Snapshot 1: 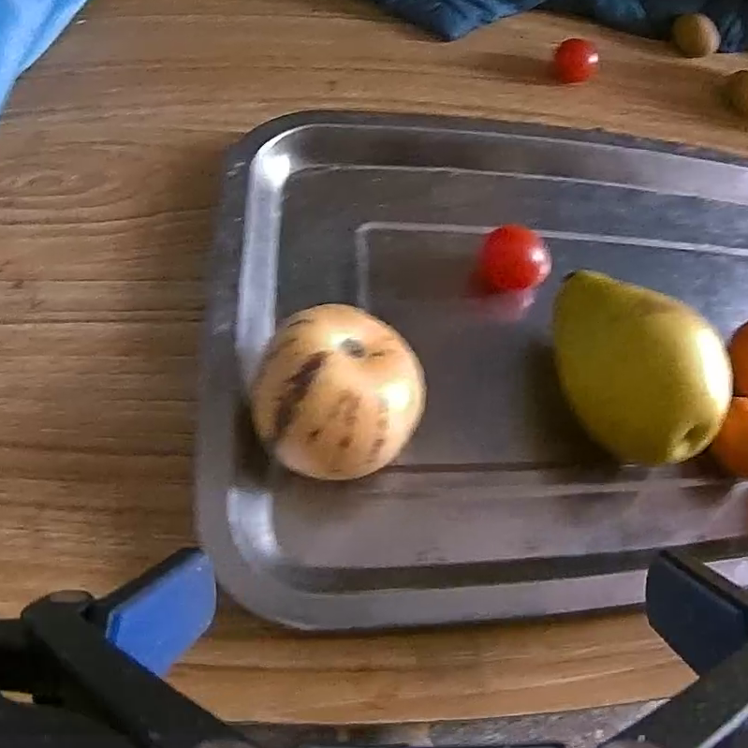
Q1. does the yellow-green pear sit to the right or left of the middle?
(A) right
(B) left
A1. A

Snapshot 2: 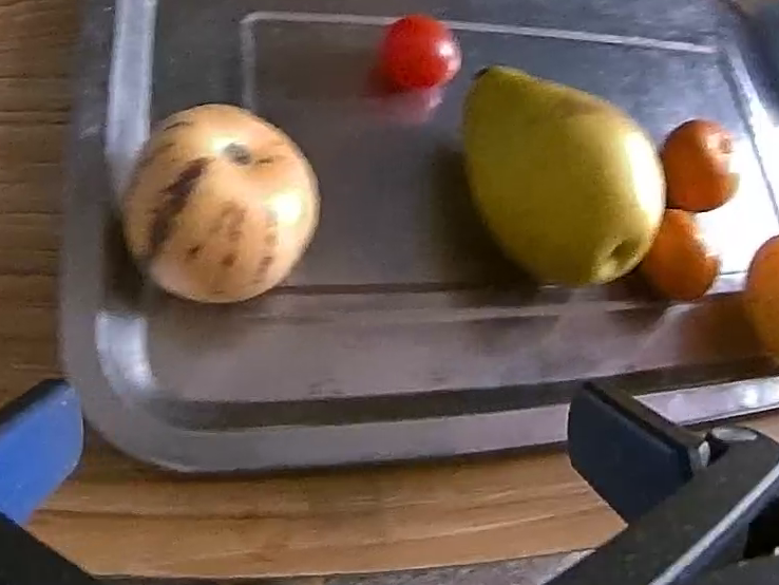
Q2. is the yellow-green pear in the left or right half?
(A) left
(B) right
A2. B

